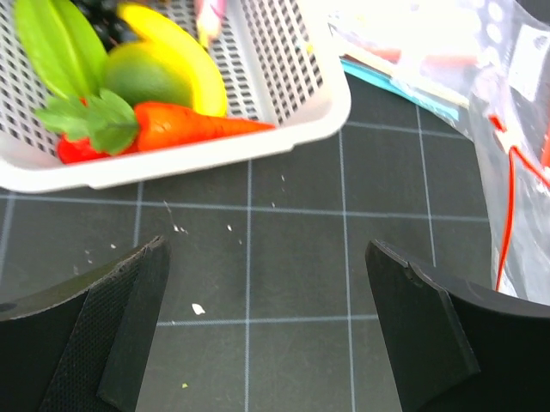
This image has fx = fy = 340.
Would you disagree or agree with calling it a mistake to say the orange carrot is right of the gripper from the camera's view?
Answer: agree
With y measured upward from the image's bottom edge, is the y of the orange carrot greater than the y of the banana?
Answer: no
